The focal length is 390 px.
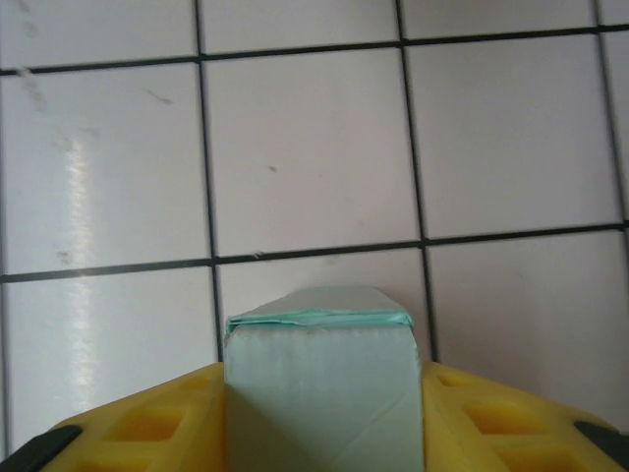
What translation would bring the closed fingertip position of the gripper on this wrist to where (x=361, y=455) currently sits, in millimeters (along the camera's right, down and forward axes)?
(7, 8, -18)

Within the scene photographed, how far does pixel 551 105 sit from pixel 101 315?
24.1cm

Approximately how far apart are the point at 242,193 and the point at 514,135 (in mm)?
137

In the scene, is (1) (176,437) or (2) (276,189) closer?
(1) (176,437)

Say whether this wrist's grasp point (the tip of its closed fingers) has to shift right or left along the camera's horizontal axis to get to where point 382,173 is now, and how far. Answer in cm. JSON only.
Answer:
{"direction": "right", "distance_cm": 3.1}

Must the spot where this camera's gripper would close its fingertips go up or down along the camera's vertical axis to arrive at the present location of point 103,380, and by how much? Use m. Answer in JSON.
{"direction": "down", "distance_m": 0.031}

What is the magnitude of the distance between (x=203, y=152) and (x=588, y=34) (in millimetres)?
201

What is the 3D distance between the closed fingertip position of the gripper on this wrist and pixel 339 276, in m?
0.094

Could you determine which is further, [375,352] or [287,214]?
[287,214]

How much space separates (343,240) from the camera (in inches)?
7.31

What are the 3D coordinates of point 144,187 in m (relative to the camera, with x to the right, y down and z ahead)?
(-0.081, -0.025, 0.185)

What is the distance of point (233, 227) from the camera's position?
0.607 ft

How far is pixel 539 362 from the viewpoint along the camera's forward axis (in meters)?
0.184

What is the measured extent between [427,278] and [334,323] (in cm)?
11.7

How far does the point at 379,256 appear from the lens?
0.608 ft

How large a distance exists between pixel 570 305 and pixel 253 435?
17.5 centimetres

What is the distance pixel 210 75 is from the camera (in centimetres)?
18.9

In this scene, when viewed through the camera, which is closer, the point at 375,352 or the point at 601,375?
the point at 375,352

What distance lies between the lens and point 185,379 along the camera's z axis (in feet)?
0.269

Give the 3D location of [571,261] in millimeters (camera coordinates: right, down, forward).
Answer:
(125, 10, 187)

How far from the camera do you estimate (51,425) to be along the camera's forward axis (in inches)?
6.99

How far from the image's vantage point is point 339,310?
0.084 m

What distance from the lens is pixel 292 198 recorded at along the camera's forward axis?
18.6 centimetres

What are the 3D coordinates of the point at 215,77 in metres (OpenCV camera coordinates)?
(-0.048, -0.080, 0.189)

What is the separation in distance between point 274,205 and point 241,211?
0.016 meters
